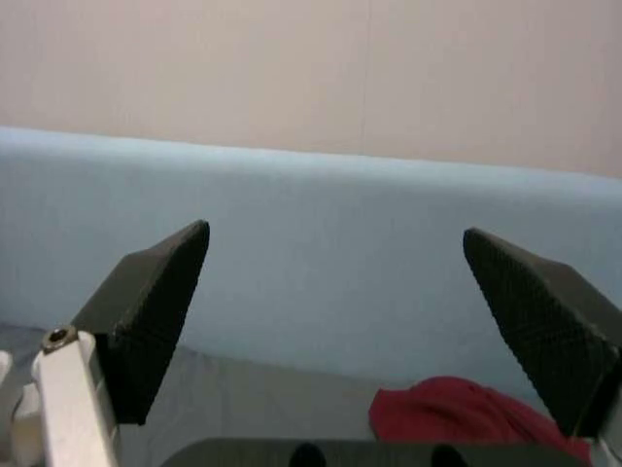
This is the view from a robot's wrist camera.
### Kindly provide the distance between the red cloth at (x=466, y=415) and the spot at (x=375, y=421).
13.4cm

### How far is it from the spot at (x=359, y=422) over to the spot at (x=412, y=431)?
10.8cm

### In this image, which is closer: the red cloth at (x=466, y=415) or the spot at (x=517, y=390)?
the red cloth at (x=466, y=415)

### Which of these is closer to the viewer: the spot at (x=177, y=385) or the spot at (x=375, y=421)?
the spot at (x=375, y=421)

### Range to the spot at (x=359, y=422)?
54.3cm

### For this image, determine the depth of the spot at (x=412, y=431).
46.1cm

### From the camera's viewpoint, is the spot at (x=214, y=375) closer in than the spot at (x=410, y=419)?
no

